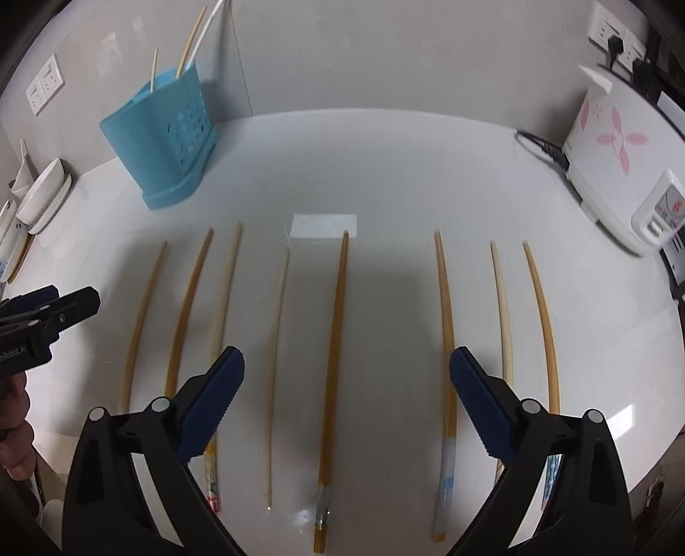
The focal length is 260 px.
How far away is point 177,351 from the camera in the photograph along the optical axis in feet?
0.546

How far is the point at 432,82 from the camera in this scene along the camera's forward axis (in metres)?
0.288

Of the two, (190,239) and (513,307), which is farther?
(190,239)

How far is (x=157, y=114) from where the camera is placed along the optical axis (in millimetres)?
165

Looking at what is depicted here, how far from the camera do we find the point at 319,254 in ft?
0.684

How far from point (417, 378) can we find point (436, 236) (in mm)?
121

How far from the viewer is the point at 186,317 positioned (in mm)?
181

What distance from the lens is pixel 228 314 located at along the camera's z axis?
0.183 m

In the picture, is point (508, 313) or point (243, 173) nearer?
point (508, 313)

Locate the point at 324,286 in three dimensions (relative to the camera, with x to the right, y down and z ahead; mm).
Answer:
(-17, 6, 194)

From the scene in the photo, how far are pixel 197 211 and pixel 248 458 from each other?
236 millimetres

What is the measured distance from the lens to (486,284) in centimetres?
19.3

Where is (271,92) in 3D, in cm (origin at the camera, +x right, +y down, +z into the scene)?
(-11.3, -27.3, 30.6)

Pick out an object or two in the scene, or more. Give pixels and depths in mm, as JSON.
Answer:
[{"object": "chopsticks", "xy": [336, 364], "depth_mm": 166}, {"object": "blue holder", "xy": [165, 141], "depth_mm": 192}, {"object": "counter", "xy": [385, 171], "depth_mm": 260}]

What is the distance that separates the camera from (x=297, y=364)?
0.166 meters

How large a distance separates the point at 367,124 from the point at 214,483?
16.38 inches

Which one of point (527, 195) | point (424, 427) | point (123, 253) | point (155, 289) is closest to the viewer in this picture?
point (424, 427)

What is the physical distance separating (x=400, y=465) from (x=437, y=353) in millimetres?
79
